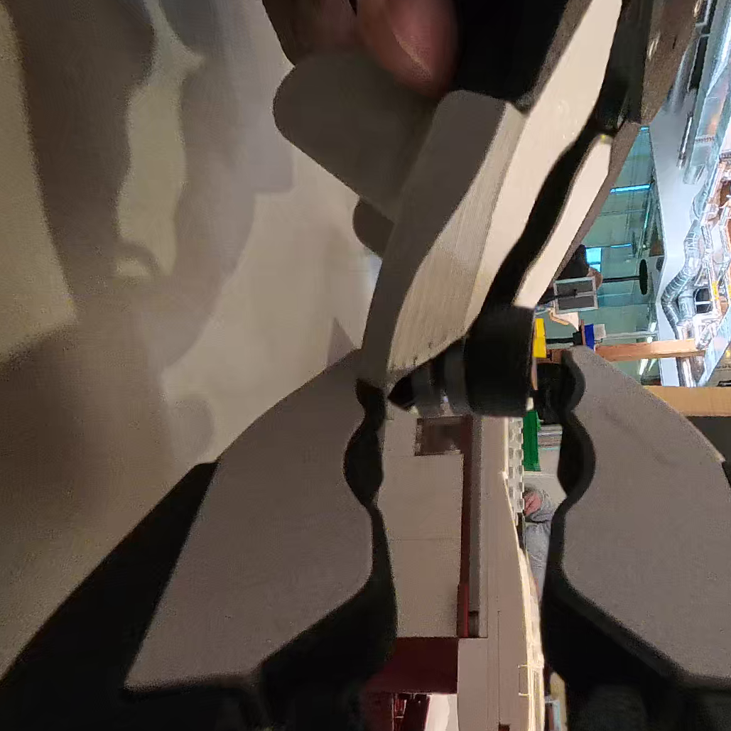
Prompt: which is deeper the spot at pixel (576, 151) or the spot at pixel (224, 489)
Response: The spot at pixel (576, 151)

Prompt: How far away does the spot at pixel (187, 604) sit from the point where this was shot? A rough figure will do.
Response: 7 cm

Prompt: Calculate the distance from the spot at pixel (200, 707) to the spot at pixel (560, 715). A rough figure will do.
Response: 163 cm

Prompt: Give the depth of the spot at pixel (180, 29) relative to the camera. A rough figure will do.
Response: 18 cm

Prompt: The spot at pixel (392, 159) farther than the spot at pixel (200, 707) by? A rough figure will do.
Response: 5 cm

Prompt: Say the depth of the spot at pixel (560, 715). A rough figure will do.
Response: 135 cm

